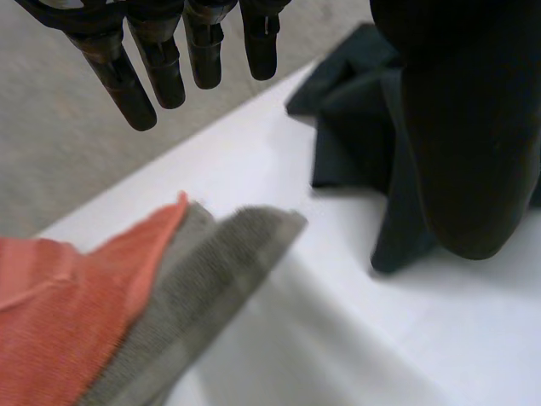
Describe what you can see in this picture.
Black gripper fingers are above a white surface with orange and grey cloths on the left and a dark teal cloth on the right.
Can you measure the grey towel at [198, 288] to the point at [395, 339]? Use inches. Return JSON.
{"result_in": 5.8}
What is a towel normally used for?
A towel is normally used for drying or wiping things.
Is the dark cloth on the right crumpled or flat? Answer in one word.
Crumpled
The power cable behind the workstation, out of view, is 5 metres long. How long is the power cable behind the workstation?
The power cable is 5 metres long.
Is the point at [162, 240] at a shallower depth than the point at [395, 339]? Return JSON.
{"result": false}
